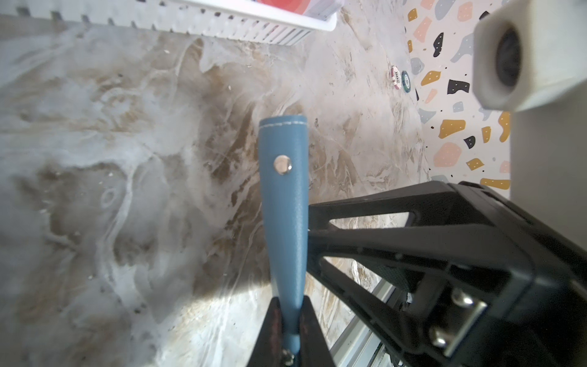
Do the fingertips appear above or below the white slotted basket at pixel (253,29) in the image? below
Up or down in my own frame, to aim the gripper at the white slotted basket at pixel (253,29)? up
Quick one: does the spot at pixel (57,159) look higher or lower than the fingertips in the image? higher
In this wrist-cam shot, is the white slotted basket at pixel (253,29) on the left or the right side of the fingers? left
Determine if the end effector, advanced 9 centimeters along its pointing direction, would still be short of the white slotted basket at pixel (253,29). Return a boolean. true
